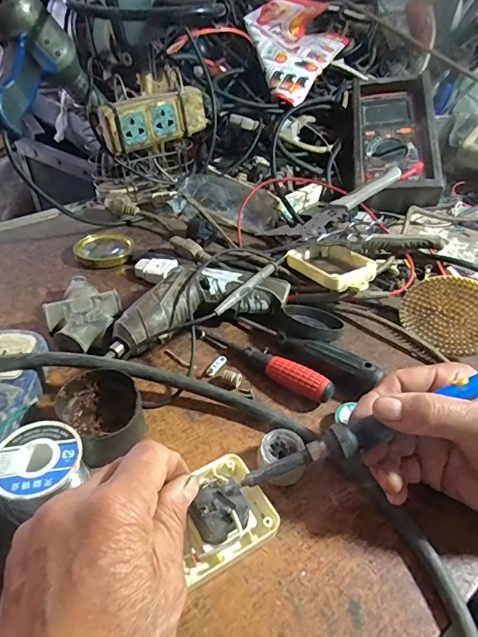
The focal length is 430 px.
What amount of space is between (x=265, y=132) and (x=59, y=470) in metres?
0.552

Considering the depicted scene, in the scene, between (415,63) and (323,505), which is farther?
(415,63)

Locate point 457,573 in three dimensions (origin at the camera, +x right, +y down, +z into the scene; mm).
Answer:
(135, 157, 263)

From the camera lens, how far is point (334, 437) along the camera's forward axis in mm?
264

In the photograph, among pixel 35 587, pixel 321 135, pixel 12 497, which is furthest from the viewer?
pixel 321 135

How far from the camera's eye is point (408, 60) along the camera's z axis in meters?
0.844

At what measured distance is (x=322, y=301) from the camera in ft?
1.455

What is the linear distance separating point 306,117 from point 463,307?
414mm

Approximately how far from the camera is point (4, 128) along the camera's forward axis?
1.374 feet

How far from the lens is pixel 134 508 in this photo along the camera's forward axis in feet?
0.631

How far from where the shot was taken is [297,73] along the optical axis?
24.57 inches

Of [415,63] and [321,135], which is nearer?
[321,135]

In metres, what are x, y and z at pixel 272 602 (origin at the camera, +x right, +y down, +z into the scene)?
(0.020, 0.165, 0.247)

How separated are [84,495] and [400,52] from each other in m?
0.973

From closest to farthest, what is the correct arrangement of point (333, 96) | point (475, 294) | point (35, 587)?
point (35, 587) < point (475, 294) < point (333, 96)

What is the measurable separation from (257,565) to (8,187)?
5.749ft

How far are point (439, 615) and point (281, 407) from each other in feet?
0.544

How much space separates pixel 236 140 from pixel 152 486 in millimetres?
570

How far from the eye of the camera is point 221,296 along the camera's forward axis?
414 millimetres

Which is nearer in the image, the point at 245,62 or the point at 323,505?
the point at 323,505

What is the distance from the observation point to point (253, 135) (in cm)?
62.6

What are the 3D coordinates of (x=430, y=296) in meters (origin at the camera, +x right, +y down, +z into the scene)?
(0.189, -0.022, 0.421)

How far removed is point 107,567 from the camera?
0.176 meters
